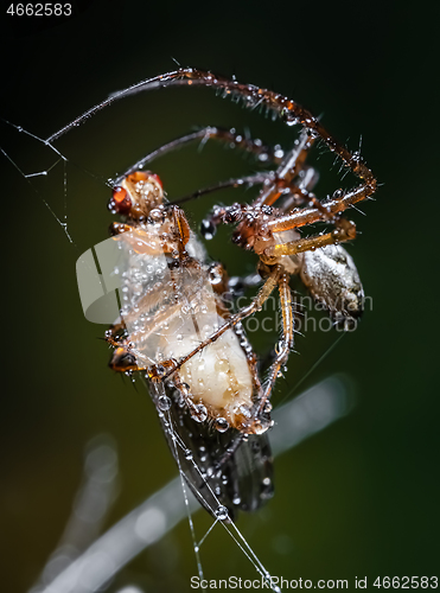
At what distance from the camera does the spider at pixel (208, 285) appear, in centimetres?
2.5 cm
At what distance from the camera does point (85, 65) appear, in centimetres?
2.6 cm
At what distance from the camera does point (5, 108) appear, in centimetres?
2.5 cm
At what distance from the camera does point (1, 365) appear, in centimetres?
3.3 cm
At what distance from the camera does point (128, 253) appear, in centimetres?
2.5 cm
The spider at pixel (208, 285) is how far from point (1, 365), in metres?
0.012 m
